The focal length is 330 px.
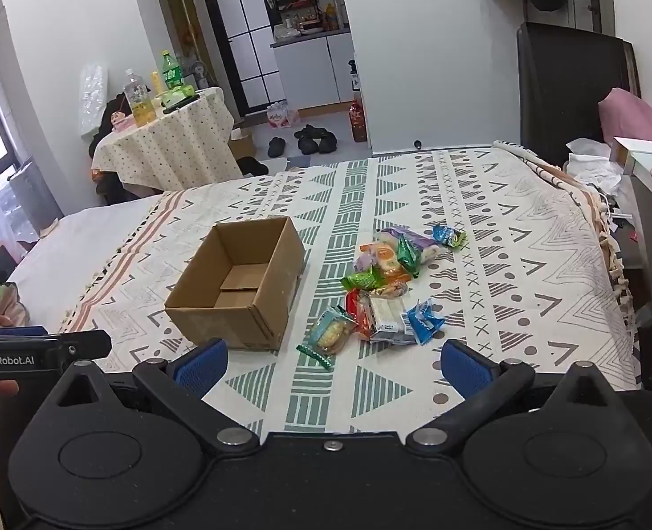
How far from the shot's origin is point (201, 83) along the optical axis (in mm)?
2812

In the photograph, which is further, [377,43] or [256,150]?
[256,150]

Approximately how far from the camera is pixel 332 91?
2.643 metres

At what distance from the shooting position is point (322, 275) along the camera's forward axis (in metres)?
0.553

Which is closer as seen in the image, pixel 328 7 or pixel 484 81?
pixel 484 81

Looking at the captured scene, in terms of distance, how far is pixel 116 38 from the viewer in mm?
1339

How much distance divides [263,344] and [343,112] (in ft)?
8.707

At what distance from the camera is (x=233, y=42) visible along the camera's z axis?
9.202ft

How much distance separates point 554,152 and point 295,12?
2.931 metres

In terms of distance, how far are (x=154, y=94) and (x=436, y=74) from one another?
1346mm

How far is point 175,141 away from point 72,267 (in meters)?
0.556

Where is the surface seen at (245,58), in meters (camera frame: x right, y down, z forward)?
(-0.856, -2.161, 2.930)

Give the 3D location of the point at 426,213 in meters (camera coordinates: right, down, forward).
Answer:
(0.194, -0.100, 0.617)

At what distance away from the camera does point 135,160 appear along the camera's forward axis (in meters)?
1.024

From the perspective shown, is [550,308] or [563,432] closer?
[563,432]

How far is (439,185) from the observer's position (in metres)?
0.677

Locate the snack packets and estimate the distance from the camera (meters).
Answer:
(386, 292), 0.471 meters

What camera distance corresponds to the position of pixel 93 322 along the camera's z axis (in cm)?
59.0
